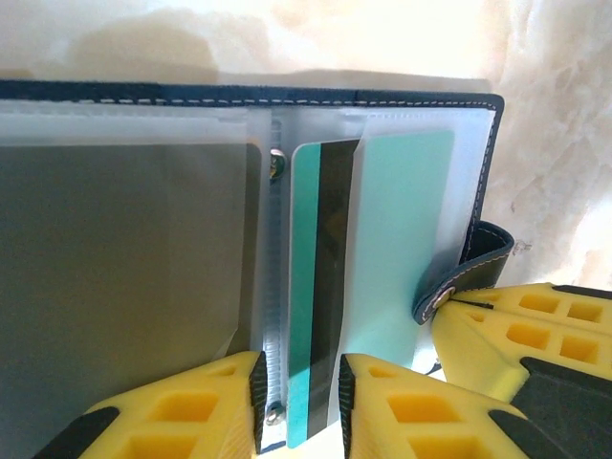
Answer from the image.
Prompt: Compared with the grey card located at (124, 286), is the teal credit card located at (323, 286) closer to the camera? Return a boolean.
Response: False

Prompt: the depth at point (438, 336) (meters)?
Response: 0.129 meters.

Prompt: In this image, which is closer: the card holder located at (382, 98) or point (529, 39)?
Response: The card holder located at (382, 98).

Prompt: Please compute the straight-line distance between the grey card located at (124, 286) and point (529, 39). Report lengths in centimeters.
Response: 14.1 centimeters.

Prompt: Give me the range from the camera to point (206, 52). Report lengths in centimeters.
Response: 7.3 centimeters.

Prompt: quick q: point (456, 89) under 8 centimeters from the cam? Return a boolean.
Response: False

